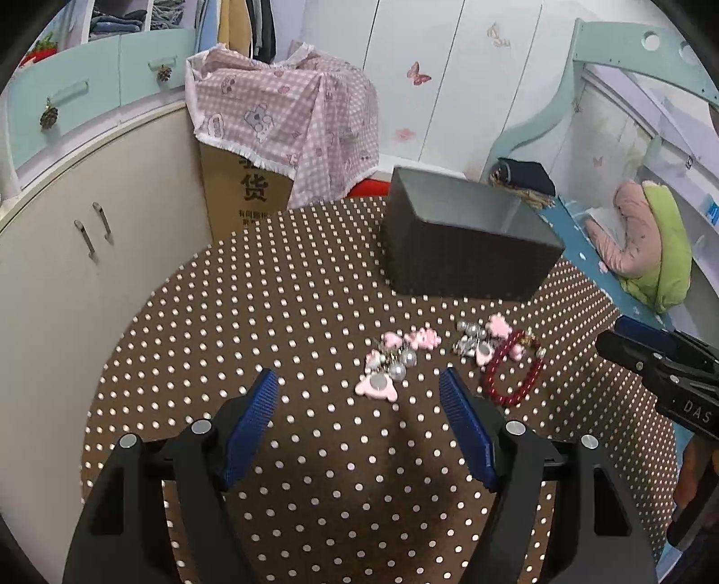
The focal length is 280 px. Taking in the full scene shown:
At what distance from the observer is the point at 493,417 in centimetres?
7.8

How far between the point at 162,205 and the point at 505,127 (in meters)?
1.627

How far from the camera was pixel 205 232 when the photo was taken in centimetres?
97.4

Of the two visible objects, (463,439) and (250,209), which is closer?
(463,439)

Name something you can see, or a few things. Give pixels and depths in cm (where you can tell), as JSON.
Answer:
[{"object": "pink checked cloth", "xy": [279, 112], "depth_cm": 61.0}, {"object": "brown polka-dot table", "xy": [315, 297], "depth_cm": 20.3}, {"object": "dark open box", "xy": [468, 243], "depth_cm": 17.8}, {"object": "red bead bracelet", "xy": [512, 375]}]

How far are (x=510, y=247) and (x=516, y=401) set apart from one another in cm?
11.0

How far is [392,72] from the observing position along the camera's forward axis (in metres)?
1.043

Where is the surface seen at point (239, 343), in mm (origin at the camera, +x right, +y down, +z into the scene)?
(-77, 27, 165)

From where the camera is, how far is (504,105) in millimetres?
1060

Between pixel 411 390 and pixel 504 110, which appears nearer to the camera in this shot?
pixel 411 390

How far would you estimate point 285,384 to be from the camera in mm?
153

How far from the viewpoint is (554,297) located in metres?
0.248

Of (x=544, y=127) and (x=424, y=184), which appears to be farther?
(x=544, y=127)

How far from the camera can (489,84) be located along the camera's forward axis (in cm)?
99.4

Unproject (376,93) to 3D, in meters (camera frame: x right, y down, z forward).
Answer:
(0.084, -1.069, 1.136)

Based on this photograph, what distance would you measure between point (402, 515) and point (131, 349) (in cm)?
19.9

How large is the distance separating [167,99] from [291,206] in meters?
0.634

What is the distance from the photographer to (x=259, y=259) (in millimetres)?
220
